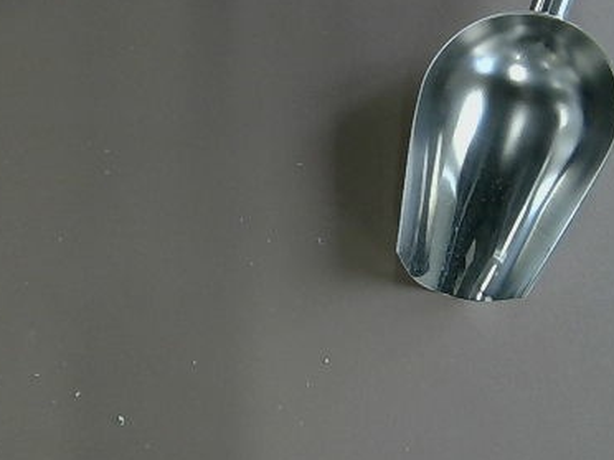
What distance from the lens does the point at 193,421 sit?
0.407 m

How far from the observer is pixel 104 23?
1.359 ft

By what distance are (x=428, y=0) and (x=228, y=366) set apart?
0.224 m

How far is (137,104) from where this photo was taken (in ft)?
1.353

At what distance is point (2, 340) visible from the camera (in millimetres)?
411

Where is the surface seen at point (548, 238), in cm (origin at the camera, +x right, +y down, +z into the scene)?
(12.0, 0.4, 38.1)

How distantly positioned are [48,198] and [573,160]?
0.902 feet

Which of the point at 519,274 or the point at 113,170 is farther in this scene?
the point at 113,170

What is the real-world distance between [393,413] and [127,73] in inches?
9.10

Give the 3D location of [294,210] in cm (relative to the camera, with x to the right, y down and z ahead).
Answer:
(-0.7, -1.1, 40.9)

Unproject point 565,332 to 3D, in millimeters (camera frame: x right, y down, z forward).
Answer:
(134, 53, 403)

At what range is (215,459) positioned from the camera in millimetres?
406

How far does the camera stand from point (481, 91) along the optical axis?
385mm

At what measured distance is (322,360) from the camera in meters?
0.406

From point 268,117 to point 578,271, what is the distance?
0.183 metres

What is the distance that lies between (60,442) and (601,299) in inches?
11.58

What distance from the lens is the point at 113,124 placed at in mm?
413

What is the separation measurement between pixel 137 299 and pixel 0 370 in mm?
83

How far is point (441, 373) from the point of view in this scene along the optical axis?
1.327ft
